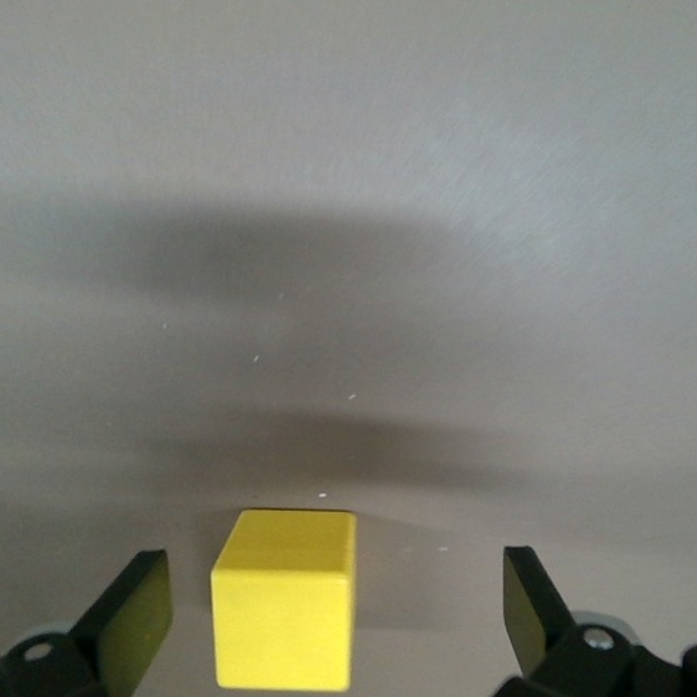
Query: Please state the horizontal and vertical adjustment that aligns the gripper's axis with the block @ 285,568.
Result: Move the gripper 2.2 cm to the left and 2.5 cm down.
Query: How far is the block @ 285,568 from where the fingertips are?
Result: I estimate 5.5 cm.
